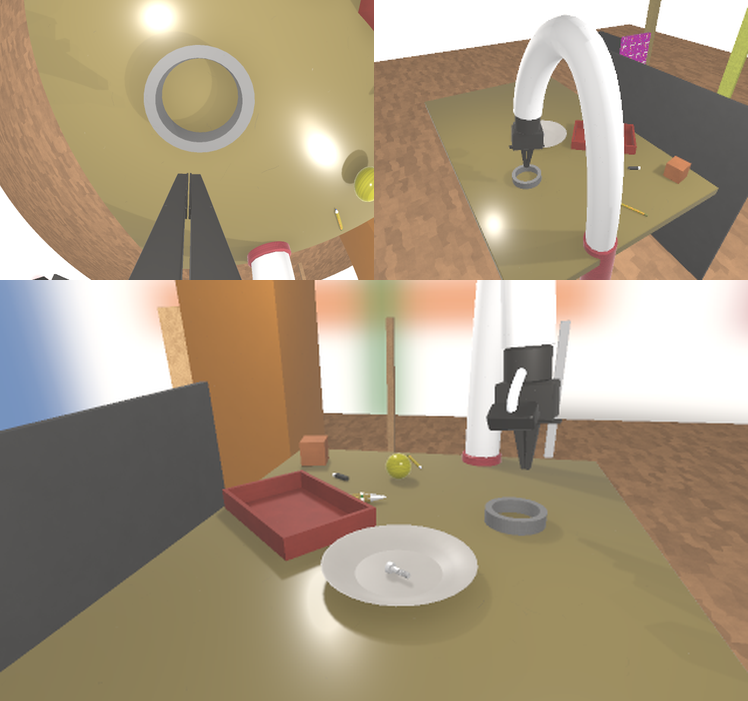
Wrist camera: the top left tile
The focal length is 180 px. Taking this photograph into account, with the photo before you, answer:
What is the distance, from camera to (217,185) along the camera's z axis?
21.3cm

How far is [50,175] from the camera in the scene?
4.820ft

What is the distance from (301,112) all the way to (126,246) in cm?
233.2

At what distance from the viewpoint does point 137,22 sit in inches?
5.58

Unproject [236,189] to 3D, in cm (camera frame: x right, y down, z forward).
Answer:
(6.3, 6.3, 21.3)

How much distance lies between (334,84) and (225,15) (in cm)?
13.9

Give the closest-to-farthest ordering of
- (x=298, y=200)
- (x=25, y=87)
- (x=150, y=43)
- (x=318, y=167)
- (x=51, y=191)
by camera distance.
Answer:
(x=150, y=43) → (x=318, y=167) → (x=298, y=200) → (x=25, y=87) → (x=51, y=191)

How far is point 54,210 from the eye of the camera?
5.863 ft

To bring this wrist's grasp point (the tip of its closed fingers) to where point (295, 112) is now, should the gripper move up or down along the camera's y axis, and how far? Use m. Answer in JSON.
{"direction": "up", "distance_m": 0.054}

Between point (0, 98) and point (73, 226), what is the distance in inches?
74.84

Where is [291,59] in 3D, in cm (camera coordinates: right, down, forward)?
(10.4, -8.0, 14.0)

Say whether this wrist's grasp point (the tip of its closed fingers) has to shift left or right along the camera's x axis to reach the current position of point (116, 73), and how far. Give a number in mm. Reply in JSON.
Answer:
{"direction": "left", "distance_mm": 76}

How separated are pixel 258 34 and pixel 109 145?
20.8 centimetres

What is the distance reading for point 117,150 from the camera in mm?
208

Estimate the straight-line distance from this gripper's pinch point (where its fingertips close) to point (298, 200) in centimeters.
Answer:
20.2

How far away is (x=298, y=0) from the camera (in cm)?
11.0

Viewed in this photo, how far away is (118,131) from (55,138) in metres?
1.48

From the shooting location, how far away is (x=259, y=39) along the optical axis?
0.450ft

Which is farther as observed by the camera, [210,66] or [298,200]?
[298,200]

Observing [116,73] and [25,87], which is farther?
[25,87]

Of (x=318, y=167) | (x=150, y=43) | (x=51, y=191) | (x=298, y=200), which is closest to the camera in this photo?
(x=150, y=43)

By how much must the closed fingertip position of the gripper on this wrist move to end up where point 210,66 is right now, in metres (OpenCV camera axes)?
(0.021, -0.094, 0.044)

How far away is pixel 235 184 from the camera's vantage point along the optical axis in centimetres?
21.0

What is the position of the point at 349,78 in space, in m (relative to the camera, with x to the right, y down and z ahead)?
(0.189, -0.071, 0.133)

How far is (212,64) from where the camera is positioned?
0.15 m

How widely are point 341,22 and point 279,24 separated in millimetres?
85

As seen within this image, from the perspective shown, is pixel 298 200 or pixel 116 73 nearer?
pixel 116 73
